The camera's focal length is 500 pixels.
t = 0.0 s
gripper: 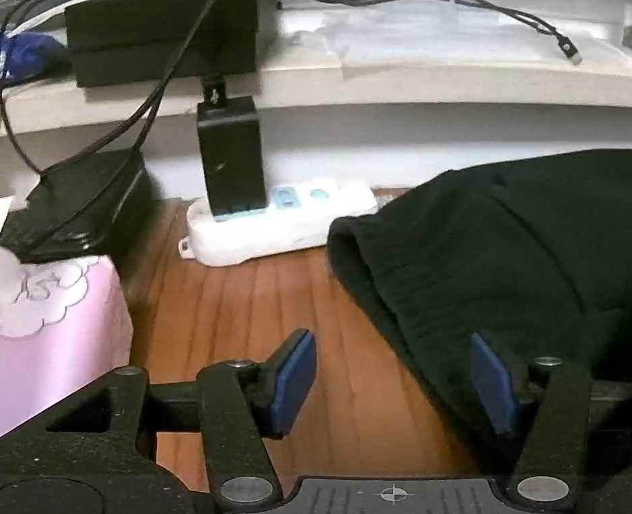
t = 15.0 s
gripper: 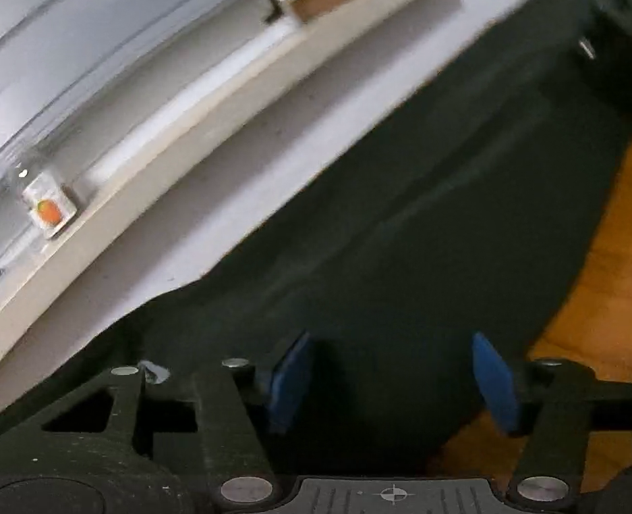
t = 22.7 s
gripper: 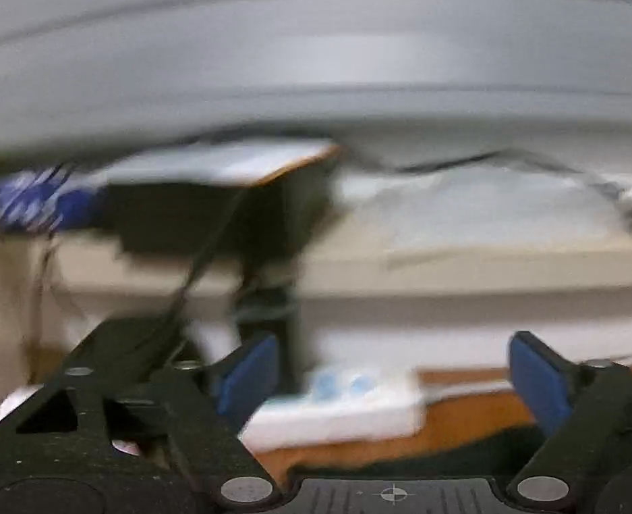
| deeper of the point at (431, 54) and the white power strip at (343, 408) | The point at (431, 54) |
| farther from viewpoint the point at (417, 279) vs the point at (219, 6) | The point at (219, 6) |
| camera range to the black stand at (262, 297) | 30.0 centimetres |
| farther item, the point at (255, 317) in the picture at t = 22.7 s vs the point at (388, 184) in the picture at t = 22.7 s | The point at (388, 184) in the picture at t = 22.7 s |
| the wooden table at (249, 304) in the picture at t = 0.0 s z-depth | 29.9 centimetres |
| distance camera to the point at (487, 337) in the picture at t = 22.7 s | 36.7 centimetres |
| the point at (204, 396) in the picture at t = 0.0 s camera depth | 9.4 centimetres |
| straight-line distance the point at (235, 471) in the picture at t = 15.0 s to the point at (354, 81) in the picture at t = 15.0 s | 47.2 centimetres |
